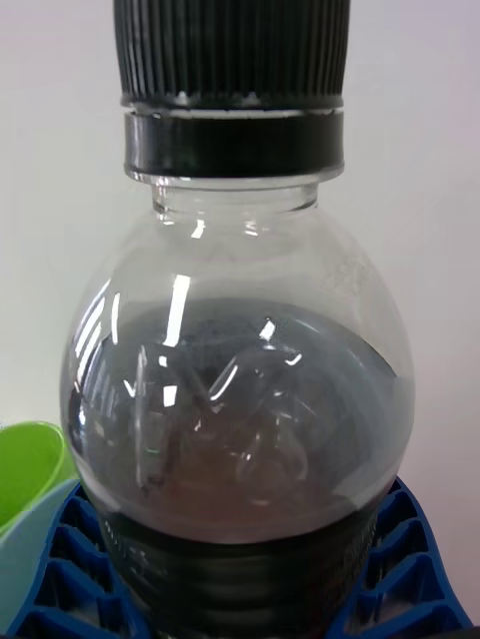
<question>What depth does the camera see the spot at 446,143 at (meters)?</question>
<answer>0.336 meters.</answer>
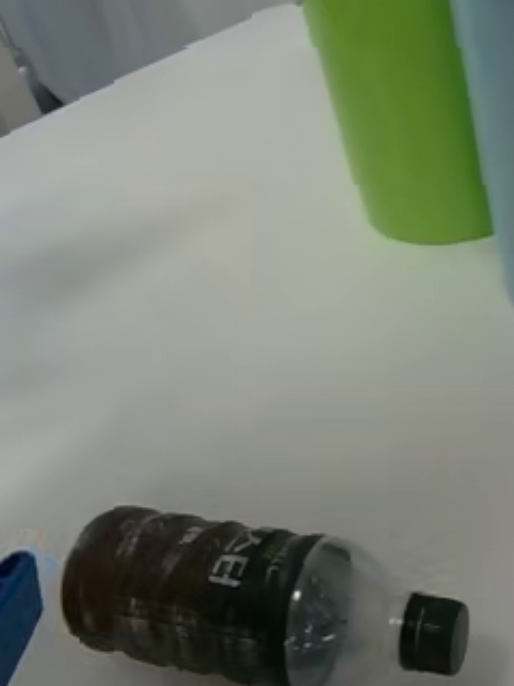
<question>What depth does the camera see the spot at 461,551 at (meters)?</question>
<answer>0.417 meters.</answer>
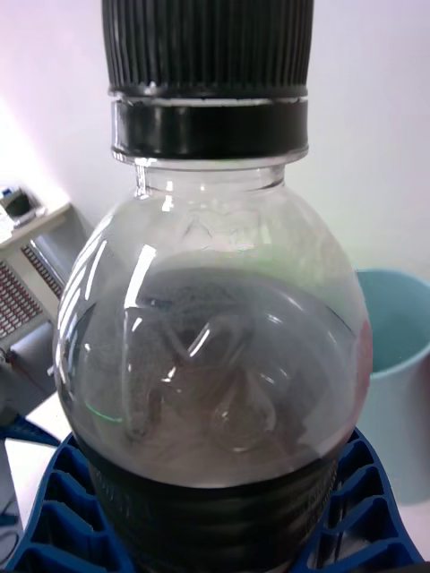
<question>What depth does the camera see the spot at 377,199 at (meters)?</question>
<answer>0.444 meters.</answer>
